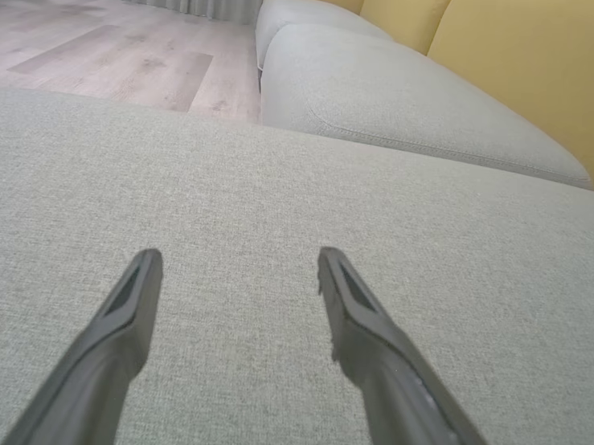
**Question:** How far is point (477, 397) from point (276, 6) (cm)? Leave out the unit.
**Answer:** 219.5

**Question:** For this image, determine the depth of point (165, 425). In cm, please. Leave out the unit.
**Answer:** 15.6

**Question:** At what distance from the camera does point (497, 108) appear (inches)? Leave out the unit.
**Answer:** 35.4

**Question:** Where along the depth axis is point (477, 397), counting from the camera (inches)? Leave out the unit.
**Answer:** 8.3

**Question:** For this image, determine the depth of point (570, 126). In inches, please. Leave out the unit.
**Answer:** 35.4

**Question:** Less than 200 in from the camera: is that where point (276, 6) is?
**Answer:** Yes

